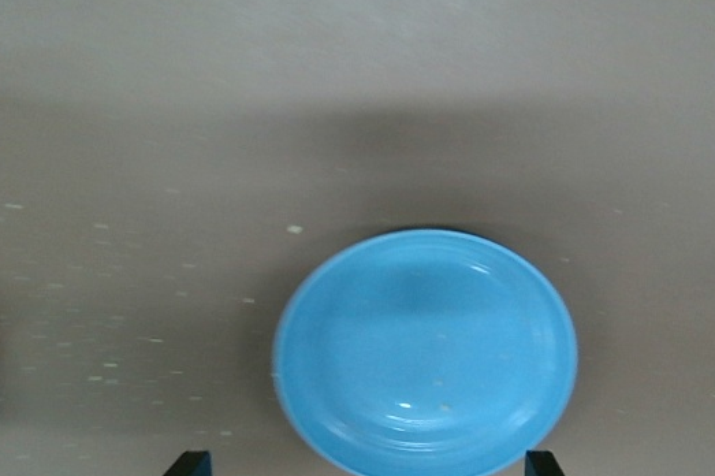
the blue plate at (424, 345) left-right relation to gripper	right
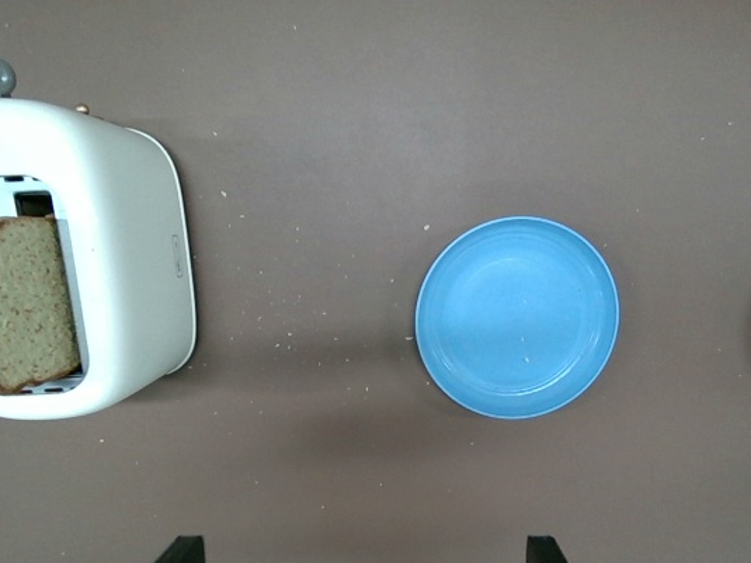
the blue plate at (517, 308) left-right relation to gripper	right
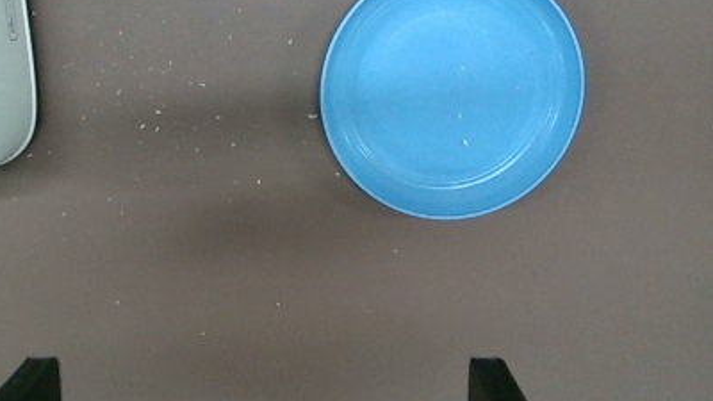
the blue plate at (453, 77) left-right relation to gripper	right
